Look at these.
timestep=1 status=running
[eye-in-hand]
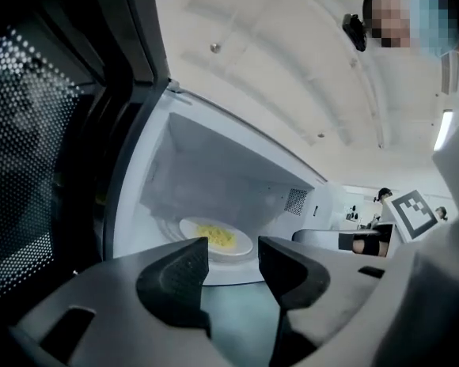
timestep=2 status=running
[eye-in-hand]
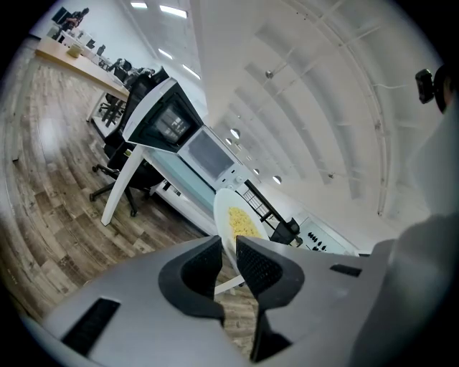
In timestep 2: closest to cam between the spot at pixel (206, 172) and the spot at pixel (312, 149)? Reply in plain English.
The spot at pixel (206, 172) is nearer the lens.

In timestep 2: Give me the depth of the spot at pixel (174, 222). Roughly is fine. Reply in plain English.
The spot at pixel (174, 222) sits about 121 centimetres away.

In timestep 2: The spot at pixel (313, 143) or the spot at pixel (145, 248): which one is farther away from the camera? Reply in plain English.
I'd go with the spot at pixel (313, 143).

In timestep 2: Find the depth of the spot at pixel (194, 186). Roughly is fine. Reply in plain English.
The spot at pixel (194, 186) sits about 51 centimetres away.

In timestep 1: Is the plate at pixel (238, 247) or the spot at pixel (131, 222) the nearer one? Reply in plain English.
The spot at pixel (131, 222) sits closer.

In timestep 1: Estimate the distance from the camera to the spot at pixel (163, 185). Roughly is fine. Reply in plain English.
Around 34 centimetres.

